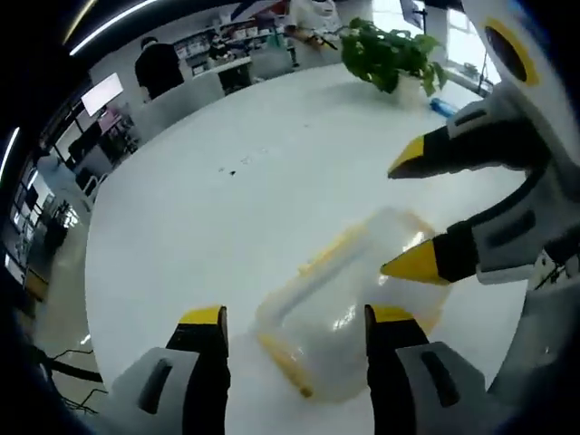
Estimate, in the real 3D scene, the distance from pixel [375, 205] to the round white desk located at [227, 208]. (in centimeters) Roughly 23.5 cm.
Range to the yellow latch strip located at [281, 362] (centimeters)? Roughly 16.4 cm.
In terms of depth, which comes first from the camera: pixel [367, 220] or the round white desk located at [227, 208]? Pixel [367, 220].
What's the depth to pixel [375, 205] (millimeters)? Roughly 271 mm.
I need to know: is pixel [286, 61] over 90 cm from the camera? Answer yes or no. Yes.
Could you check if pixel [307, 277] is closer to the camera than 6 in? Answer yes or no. No.
